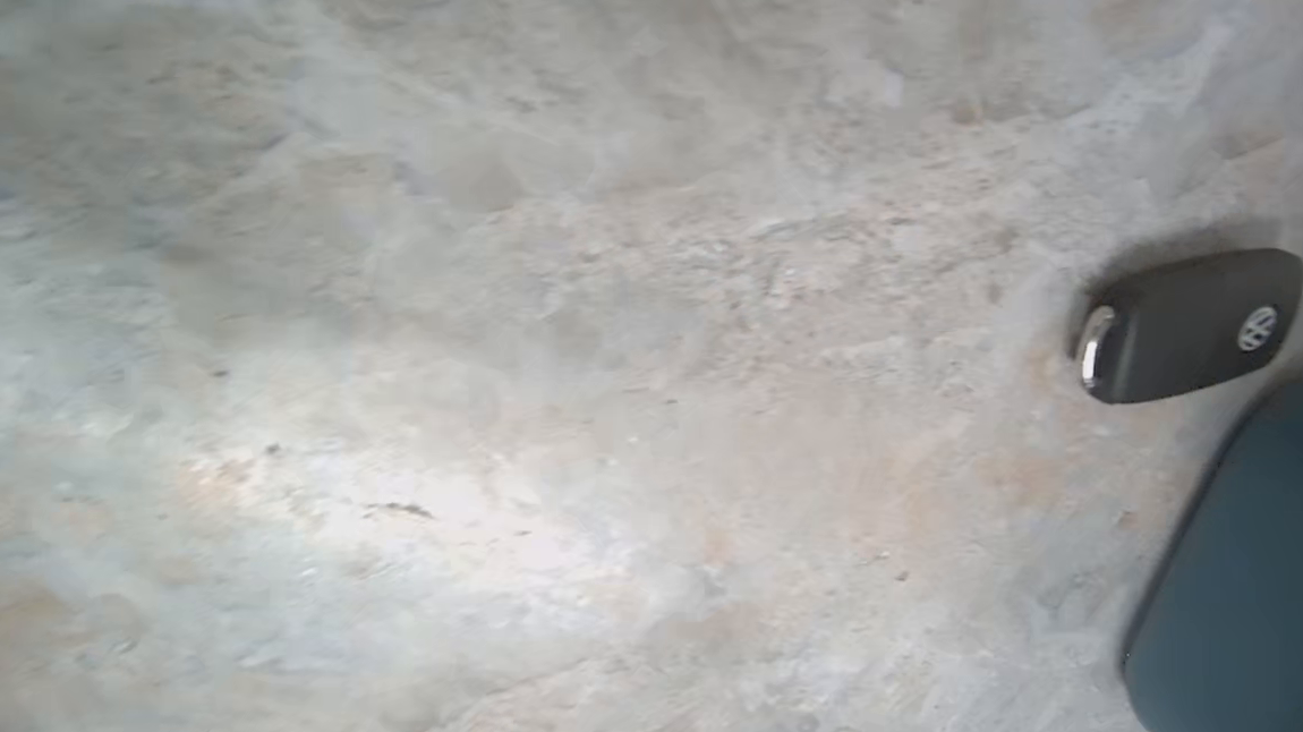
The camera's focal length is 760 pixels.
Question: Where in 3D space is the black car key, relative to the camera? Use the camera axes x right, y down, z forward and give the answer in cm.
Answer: (14.3, -1.2, 19.5)

